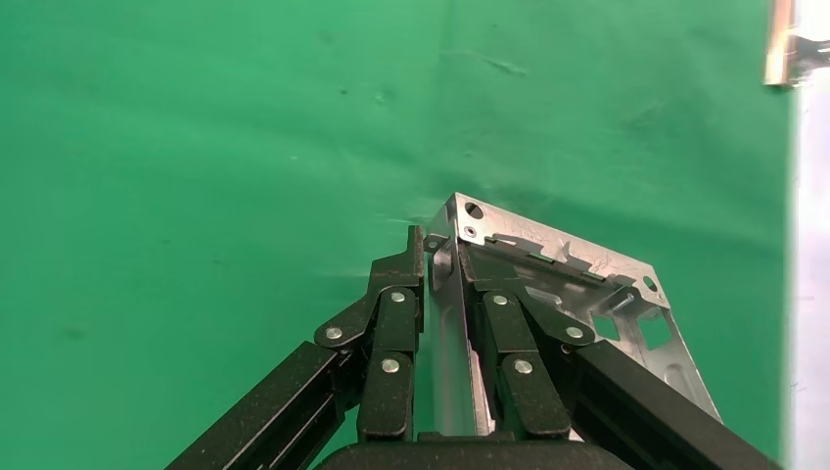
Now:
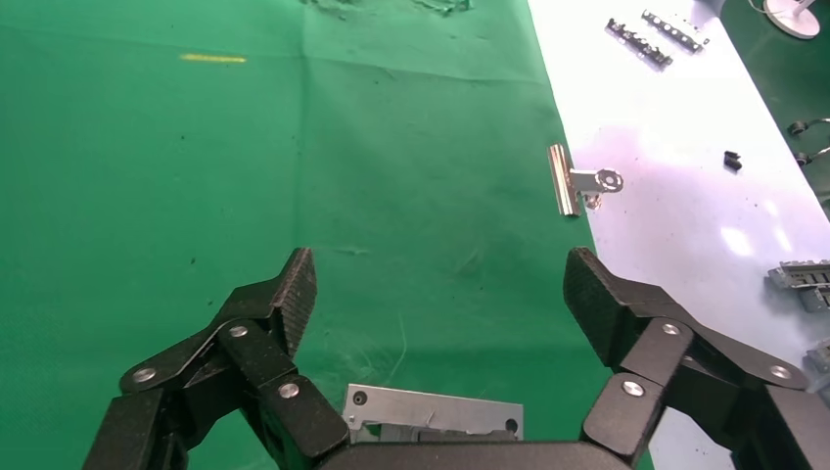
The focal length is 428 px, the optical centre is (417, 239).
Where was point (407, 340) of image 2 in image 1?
[556, 186]
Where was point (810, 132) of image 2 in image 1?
out of view
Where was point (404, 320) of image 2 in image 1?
[556, 163]
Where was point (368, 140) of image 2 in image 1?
out of view
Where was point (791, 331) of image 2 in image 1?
out of view
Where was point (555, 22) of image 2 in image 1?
out of view
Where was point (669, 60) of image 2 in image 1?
out of view
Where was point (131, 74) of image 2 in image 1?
out of view
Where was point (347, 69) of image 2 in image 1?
out of view
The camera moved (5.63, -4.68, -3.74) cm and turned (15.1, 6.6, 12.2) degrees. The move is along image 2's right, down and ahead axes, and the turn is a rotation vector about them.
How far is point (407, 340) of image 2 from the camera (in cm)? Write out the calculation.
In image 1: (556, 186)
Lens distortion: small
With the camera's turn undone = (556, 186) rotated by (-15.1, -6.6, -12.2) degrees = (501, 276)
Disparity in x = 501 − 407 = 94 px
Pixels from centre = 501 − 417 = 84 px
Depth = (focal length × move right − pixels from centre × move ahead) / disparity = (428 × 5.63 − 84 × (-3.74)) / 94 = (2409.64 − (-314.16)) / 94 = 2723.8 / 94 = 29.0 cm
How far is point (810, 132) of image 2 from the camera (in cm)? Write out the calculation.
In image 1: out of view, so can't triangulate
Depth ≈ 207.2 cm
